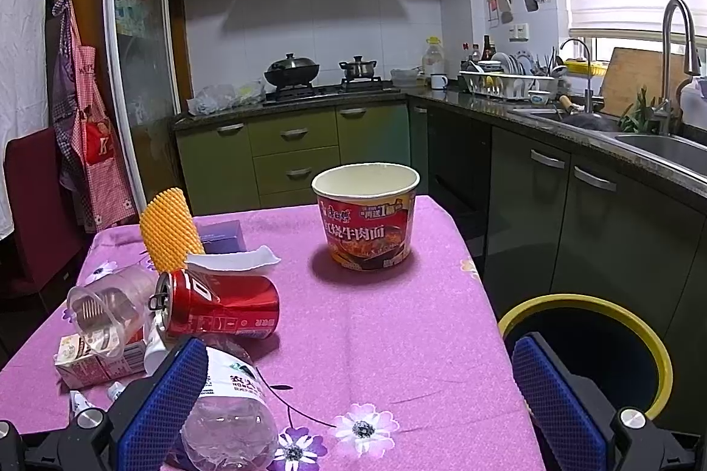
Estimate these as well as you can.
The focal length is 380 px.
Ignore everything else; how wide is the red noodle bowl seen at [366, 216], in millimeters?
approximately 111 mm

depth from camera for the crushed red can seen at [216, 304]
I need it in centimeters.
approximately 30.2 cm

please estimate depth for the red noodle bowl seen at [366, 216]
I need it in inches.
approximately 16.7 in

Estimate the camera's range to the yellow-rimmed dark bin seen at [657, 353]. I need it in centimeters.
approximately 32.6 cm

